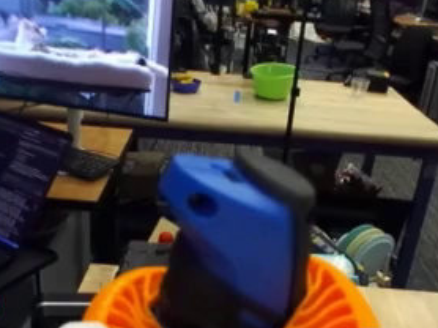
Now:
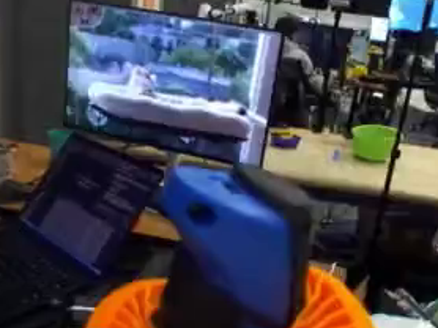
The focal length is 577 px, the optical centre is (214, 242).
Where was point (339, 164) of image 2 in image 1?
[241, 106]
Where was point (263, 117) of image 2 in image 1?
[164, 66]
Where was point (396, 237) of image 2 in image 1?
[301, 173]
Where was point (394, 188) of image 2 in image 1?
[296, 126]
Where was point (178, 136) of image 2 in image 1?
[78, 92]
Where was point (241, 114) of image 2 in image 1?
[141, 64]
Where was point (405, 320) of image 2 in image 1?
[322, 257]
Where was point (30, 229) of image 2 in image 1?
out of view
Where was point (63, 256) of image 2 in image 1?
out of view
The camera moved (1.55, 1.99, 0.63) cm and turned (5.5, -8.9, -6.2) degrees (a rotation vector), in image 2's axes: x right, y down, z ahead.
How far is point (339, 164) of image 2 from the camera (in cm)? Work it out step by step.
Match in image 1: (241, 106)
Lens distortion: small
With the camera's turn undone = (241, 106) rotated by (-5.5, 8.9, 6.2) degrees = (343, 170)
Parallax in y = 170 - 164 = 6 px, too small to triangulate
Depth: about 246.0 cm
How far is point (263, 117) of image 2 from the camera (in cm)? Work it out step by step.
Match in image 1: (164, 66)
Lens distortion: small
With the camera's turn undone = (164, 66) rotated by (-5.5, 8.9, 6.2) degrees = (270, 125)
Parallax in y = 125 - 117 = 8 px, too small to triangulate
Depth: about 151.6 cm
